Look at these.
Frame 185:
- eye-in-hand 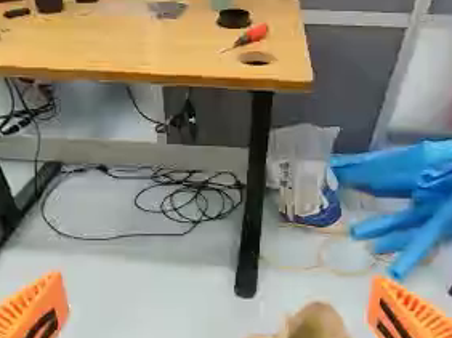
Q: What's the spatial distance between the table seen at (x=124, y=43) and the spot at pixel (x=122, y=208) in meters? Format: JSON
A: {"value_m": 0.77}
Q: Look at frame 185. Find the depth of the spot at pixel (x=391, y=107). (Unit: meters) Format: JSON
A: {"value_m": 1.41}
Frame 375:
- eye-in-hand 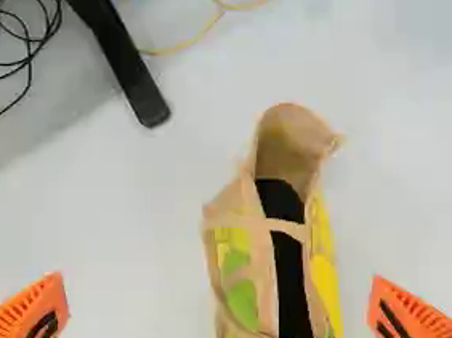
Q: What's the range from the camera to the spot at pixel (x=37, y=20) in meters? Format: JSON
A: {"value_m": 0.94}
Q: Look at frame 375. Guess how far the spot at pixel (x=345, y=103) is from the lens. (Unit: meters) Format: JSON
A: {"value_m": 0.80}
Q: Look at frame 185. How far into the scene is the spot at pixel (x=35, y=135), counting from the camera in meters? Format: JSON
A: {"value_m": 1.65}
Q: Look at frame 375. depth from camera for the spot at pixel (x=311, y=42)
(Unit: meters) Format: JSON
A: {"value_m": 0.84}
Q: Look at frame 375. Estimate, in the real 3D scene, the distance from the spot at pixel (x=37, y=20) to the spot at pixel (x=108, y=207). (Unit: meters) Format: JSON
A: {"value_m": 0.50}
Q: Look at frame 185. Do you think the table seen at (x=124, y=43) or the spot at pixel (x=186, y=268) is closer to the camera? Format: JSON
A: {"value": "table seen at (x=124, y=43)"}
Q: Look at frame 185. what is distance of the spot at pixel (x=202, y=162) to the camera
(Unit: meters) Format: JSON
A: {"value_m": 1.65}
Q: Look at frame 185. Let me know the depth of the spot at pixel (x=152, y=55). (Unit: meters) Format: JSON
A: {"value_m": 0.82}
